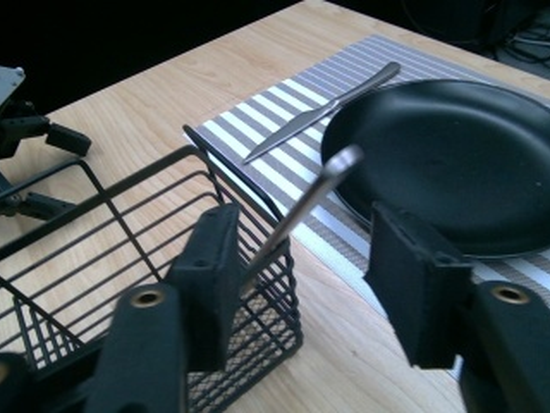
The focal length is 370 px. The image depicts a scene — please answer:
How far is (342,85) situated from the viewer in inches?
17.06

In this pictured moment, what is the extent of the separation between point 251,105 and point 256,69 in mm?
80

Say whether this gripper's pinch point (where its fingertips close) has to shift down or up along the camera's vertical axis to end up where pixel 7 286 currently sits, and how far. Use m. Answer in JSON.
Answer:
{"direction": "down", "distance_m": 0.030}

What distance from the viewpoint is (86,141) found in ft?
1.273

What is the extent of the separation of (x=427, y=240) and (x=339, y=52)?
0.456 meters

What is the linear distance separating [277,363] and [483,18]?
1.652 metres

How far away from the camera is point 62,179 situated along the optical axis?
381mm

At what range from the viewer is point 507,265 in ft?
0.867

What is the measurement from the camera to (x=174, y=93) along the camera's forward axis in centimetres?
46.3

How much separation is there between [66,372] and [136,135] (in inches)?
15.35

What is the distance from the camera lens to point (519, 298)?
0.065m

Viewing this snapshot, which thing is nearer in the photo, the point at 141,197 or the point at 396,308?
the point at 396,308

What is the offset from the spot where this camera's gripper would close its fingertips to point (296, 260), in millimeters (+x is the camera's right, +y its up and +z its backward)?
(8, -35, -174)

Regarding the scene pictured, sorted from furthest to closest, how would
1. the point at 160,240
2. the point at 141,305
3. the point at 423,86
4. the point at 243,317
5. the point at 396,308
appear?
the point at 423,86, the point at 160,240, the point at 243,317, the point at 396,308, the point at 141,305

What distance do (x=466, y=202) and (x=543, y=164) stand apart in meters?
0.079

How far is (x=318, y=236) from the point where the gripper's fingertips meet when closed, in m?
0.188

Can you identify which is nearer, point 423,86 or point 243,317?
point 243,317

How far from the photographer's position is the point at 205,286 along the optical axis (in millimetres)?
69

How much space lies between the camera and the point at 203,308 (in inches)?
2.78

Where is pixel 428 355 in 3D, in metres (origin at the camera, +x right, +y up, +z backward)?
(0.031, -0.030, -0.076)

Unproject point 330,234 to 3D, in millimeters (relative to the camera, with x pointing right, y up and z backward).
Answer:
(45, -23, -298)

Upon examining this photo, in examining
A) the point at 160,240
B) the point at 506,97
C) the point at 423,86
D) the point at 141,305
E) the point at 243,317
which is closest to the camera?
the point at 141,305

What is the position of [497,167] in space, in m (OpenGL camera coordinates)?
(0.188, 0.033, -0.313)

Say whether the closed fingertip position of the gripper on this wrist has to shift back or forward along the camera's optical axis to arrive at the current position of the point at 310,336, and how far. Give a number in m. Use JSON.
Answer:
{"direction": "forward", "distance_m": 0.135}

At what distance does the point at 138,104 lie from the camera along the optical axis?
1.500 ft

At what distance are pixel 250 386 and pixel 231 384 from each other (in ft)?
0.041

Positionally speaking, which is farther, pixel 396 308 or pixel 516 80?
pixel 516 80
